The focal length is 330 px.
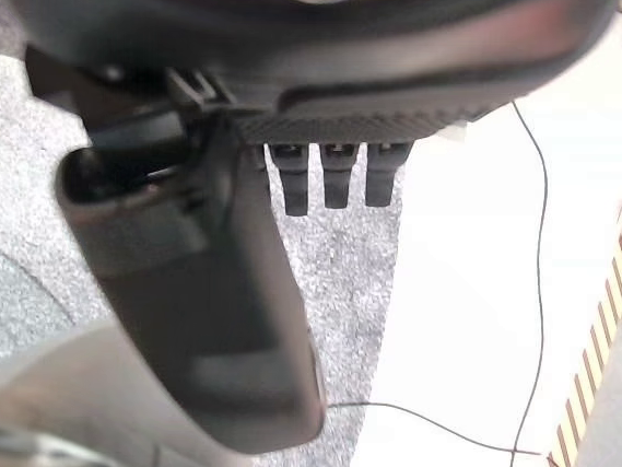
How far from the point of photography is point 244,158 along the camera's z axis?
0.216ft

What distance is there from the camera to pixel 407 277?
0.650 m

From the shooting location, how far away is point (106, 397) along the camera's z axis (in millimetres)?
79

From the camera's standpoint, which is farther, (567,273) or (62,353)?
(567,273)

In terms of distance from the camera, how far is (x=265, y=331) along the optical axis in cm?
6.6

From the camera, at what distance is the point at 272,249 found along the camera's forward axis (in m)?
0.068

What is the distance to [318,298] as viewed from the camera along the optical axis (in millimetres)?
598

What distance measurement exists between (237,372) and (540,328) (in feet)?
2.807

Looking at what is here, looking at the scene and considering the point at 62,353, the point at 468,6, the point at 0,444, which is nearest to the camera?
the point at 468,6

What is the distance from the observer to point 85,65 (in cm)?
4.9

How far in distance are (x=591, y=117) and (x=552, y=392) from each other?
660 mm

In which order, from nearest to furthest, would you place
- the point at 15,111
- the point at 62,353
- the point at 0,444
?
the point at 0,444 → the point at 62,353 → the point at 15,111

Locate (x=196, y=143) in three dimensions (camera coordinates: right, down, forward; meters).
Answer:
(-0.020, -0.015, 0.056)

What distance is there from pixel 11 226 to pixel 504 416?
93.7 centimetres

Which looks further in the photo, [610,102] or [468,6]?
[610,102]

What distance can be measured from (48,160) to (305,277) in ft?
1.453

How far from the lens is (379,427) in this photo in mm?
606

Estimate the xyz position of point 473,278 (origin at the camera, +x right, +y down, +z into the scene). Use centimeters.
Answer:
(33.6, 9.3, 69.3)

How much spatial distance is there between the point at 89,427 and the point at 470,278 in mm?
725

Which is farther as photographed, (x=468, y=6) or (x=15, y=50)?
(x=15, y=50)

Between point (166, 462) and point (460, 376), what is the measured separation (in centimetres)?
71.0

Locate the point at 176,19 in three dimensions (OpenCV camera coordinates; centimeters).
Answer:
(-1.7, -2.8, 4.3)

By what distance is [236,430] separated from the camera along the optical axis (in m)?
0.074
